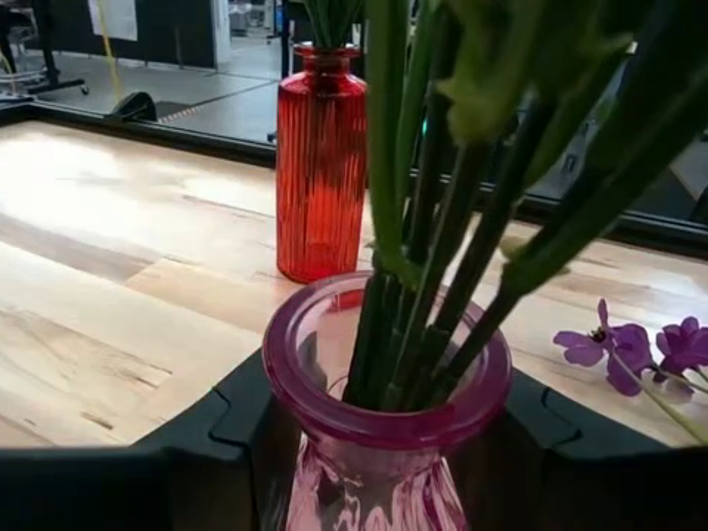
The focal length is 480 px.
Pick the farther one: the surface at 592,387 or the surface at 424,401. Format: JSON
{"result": "surface at 592,387"}
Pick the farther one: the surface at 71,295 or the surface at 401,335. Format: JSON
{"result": "surface at 71,295"}
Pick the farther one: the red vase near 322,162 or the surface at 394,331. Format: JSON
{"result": "red vase near 322,162"}
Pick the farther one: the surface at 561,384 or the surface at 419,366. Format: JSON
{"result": "surface at 561,384"}
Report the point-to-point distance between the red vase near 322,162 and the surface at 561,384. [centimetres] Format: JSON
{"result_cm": 16.3}
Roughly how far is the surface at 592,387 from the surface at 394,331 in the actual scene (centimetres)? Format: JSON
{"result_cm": 19.6}
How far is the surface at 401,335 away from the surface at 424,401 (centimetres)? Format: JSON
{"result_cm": 1.1}
